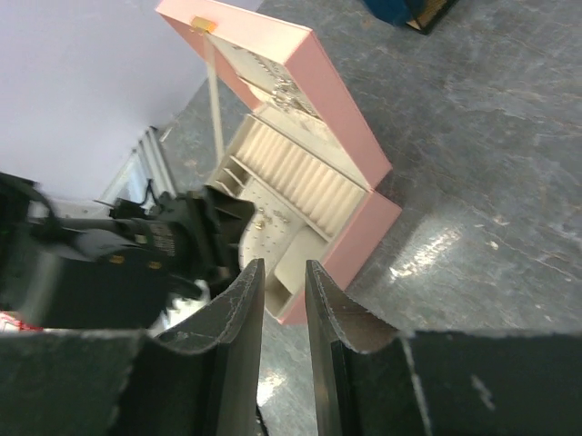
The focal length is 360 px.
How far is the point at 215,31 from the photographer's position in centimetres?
27.2

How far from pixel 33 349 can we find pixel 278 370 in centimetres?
46.6

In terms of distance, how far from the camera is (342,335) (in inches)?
2.95

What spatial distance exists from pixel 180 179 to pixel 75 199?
0.375 metres

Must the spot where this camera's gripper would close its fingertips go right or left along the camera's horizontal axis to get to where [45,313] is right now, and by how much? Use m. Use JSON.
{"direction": "left", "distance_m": 0.111}

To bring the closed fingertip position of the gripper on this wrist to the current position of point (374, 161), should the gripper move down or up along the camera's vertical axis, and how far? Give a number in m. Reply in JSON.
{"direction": "up", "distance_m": 0.073}

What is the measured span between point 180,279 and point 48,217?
0.105 metres

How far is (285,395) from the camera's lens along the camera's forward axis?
1.463 ft

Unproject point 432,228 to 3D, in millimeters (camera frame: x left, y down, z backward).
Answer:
(-153, 10, -380)

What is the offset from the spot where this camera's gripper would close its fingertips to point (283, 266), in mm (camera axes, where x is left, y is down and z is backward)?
(5, 33, -249)

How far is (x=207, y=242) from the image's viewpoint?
0.299 metres

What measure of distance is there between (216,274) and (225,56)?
24.5cm

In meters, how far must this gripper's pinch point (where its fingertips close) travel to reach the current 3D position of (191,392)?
0.097

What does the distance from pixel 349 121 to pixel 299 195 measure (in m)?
0.154

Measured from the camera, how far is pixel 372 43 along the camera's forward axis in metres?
0.484

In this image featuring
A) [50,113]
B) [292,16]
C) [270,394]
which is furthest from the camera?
[50,113]

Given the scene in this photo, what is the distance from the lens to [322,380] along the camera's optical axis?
97 millimetres

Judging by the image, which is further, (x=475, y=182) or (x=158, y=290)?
(x=475, y=182)

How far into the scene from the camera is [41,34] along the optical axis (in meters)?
0.619

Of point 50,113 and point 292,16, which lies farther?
point 50,113

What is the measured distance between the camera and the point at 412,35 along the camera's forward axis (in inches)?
17.64

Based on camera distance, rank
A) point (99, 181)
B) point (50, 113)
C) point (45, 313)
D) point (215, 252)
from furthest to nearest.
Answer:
point (99, 181)
point (50, 113)
point (215, 252)
point (45, 313)

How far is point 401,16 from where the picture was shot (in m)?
0.420

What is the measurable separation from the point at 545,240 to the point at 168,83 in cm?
75.0

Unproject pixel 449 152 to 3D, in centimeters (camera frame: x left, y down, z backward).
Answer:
(-17.5, -7.3, -38.6)

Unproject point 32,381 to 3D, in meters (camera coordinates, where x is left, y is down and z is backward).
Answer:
(0.024, 0.015, -0.032)

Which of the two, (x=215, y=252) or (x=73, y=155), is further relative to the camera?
(x=73, y=155)
